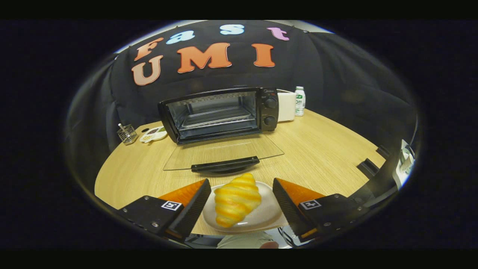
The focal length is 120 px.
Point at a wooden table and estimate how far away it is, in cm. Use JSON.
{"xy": [321, 156], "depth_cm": 29.0}
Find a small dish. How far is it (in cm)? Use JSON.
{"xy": [152, 134], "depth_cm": 46.4}
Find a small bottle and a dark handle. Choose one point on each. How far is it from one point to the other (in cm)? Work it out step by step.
Small bottle: at (300, 101), depth: about 55.0 cm
Dark handle: at (225, 164), depth: about 24.7 cm
Difference in the image plane: about 43.7 cm
Depth difference = 55.0 - 24.7 = 30.3 cm
Total distance = sqrt(difference in the image plane^2 + depth difference^2) = sqrt(43.7^2 + 30.3^2) = 53.2 cm
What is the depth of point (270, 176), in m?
0.255
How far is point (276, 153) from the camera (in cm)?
32.5
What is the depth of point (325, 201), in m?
0.069
